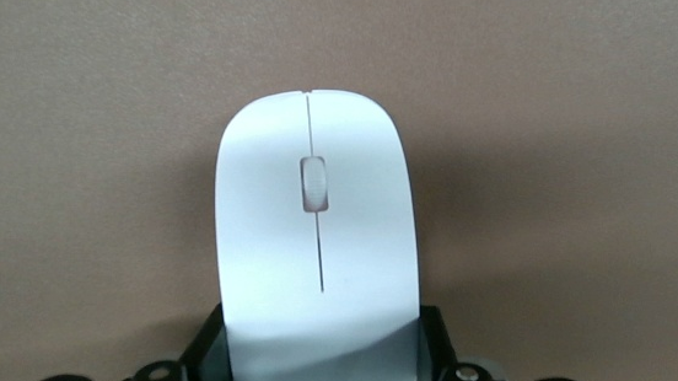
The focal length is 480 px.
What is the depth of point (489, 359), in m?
0.170
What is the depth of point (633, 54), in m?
0.166
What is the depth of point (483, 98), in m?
0.162
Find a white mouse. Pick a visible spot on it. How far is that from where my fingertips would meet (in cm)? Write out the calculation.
Where the fingertips would meet: at (326, 329), depth ~ 16.4 cm
White mouse: at (318, 253), depth ~ 13.7 cm
Forward = object depth - fingertip depth = 13.7 - 16.4 = -2.7 cm
Right of the fingertips ~ 0.0 cm
Down from the fingertips ~ -3.2 cm
Straight-line distance = sqrt(forward**2 + right**2 + down**2) = sqrt((-2.7)**2 + 0.0**2 + (-3.2)**2) = 4.2 cm
